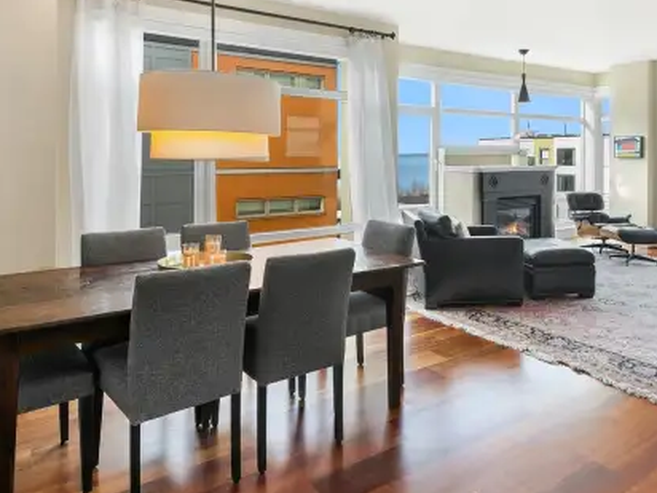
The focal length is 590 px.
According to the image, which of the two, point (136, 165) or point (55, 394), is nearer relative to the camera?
point (55, 394)

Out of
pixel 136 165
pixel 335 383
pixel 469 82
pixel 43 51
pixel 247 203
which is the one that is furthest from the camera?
pixel 469 82

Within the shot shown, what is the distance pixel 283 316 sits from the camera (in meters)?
2.56

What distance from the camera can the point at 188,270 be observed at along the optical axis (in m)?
2.20

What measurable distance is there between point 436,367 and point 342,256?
4.79 feet

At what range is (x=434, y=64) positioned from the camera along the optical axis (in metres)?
7.34

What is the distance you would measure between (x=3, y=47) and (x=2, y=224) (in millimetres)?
1043

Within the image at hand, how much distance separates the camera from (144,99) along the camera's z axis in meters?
2.46

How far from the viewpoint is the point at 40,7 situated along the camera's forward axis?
12.4ft

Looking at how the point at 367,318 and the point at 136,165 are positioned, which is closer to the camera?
the point at 367,318

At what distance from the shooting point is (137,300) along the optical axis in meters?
2.12

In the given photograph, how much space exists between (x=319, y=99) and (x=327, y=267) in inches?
151

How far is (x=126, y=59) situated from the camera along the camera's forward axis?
461cm

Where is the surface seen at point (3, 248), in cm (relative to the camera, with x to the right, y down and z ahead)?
(-195, 1, 374)

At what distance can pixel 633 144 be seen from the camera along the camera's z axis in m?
8.31

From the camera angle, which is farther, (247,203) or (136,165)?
(247,203)

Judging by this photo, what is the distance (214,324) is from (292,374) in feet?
1.65

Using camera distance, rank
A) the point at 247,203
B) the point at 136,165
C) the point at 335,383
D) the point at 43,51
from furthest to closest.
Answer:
the point at 247,203 > the point at 136,165 > the point at 43,51 > the point at 335,383

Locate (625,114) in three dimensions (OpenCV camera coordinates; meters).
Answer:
(4.42, -1.97, 8.39)

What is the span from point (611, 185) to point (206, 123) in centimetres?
803

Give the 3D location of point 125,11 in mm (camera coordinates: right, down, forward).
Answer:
(-1522, -1769, 4610)

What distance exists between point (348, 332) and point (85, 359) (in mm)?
1279

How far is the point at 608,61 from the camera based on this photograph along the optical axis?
319 inches
